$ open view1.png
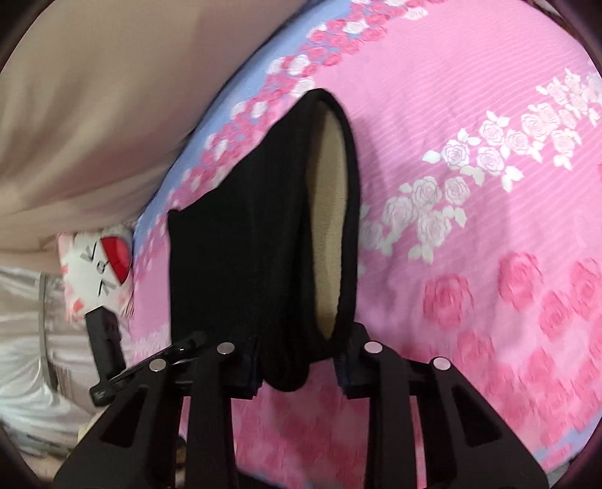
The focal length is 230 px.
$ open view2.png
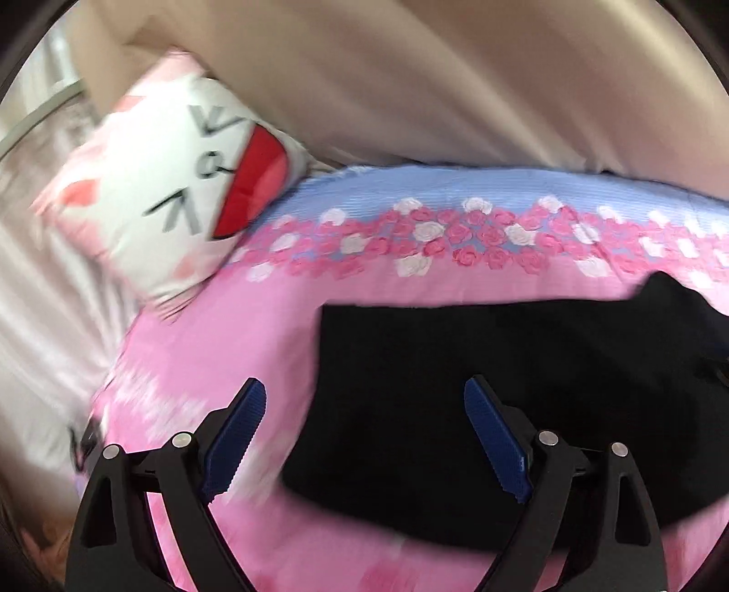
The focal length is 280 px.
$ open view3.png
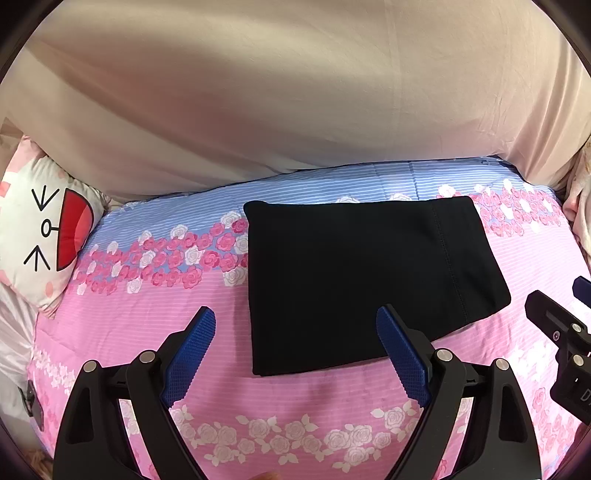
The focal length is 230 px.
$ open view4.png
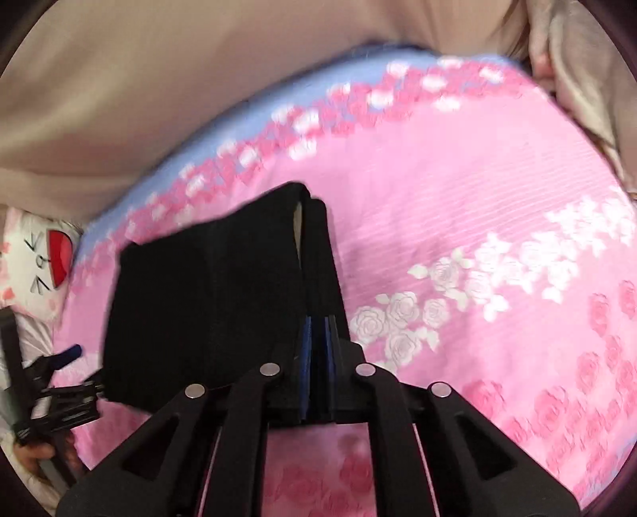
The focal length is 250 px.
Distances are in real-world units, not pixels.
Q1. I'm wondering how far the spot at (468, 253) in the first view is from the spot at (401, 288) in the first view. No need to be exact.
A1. Around 5 cm, point to point.

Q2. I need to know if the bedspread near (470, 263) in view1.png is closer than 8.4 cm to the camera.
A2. No

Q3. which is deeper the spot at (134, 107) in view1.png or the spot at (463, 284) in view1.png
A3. That would be the spot at (134, 107) in view1.png.

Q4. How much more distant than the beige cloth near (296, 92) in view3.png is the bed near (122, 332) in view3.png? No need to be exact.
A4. The bed near (122, 332) in view3.png sits 7 cm further back.

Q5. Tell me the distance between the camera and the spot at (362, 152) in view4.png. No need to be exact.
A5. The spot at (362, 152) in view4.png sits about 24 cm away.

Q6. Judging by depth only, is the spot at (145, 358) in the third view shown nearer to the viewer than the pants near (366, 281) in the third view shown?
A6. Yes

